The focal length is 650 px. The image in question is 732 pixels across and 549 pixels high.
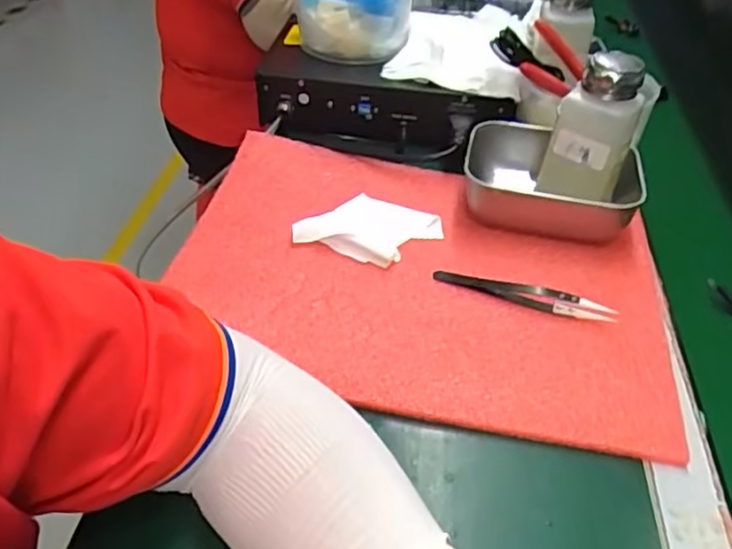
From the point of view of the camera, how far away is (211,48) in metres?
0.846

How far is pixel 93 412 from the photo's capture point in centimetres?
25.8

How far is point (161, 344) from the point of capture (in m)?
0.273

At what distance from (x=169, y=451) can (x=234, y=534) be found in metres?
0.054

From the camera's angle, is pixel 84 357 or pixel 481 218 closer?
pixel 84 357

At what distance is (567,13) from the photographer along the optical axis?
606 mm

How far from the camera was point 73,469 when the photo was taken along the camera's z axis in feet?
0.873

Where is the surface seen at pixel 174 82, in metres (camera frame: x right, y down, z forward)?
(-0.271, -0.272, 0.917)

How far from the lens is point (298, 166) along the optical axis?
548 millimetres

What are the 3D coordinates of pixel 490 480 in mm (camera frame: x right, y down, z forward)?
(69, 114, 358)

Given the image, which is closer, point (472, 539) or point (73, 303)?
point (73, 303)

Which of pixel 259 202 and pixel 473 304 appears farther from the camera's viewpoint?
pixel 259 202

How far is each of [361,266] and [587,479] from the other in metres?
0.207

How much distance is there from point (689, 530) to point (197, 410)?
26.1cm

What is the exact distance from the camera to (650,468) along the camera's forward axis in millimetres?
364

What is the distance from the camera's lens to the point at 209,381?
0.924 ft

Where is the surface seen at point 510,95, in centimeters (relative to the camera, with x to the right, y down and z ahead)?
(12.7, -15.7, 56.8)

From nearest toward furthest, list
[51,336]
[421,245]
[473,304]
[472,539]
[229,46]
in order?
[51,336] → [472,539] → [473,304] → [421,245] → [229,46]

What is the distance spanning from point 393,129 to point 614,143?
0.205 metres

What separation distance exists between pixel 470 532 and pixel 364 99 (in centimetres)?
38.2

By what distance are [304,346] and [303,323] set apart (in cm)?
2.2

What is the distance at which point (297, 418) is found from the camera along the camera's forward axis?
302mm

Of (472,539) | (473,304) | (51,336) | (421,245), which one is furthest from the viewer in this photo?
(421,245)
